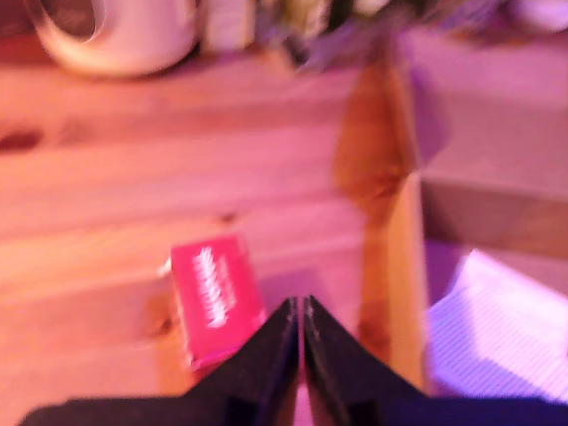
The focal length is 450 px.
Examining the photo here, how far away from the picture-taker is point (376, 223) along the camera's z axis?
0.35 m

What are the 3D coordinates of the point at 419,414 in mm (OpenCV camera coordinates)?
(16, 24, 54)

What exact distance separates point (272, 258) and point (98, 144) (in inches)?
7.36

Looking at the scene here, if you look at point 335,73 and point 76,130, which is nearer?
point 76,130

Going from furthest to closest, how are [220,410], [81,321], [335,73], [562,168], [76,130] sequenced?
[335,73] > [76,130] > [562,168] > [81,321] > [220,410]

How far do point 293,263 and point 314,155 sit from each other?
119 mm

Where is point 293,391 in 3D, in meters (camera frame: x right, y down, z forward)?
(0.002, 0.042, 0.105)

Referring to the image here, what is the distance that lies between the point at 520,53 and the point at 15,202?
1.635 ft

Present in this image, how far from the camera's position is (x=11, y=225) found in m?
0.32

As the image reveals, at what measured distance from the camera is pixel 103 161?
0.37m

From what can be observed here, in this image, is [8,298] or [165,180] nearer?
[8,298]

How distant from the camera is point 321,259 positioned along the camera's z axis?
329 millimetres

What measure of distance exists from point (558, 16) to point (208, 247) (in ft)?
1.96

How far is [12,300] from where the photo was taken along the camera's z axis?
0.943 feet

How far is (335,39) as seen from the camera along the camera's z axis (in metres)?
0.46

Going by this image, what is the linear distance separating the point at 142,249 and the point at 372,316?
168mm

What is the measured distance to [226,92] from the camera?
0.45 meters

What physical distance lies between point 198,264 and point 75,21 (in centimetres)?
26.8

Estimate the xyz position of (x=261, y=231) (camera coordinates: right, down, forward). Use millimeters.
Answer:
(-17, 14, 341)

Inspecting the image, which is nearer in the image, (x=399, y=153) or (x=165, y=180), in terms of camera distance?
(x=165, y=180)

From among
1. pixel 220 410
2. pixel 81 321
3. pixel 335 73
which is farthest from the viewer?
pixel 335 73

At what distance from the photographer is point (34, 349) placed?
0.27 m

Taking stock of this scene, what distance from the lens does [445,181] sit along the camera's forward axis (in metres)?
0.30
